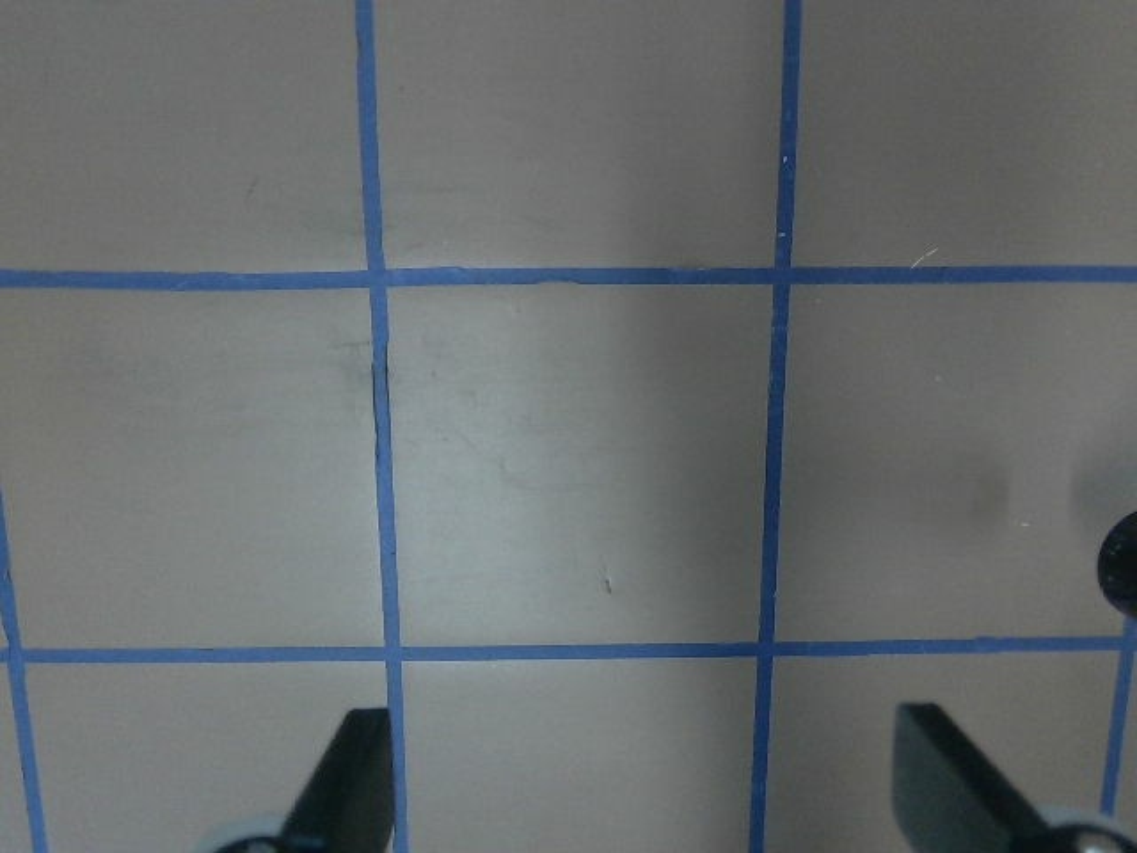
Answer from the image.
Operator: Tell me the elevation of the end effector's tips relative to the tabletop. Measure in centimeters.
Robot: About 35.0cm.
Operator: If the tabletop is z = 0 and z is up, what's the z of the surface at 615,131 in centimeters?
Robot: About 0.0cm.
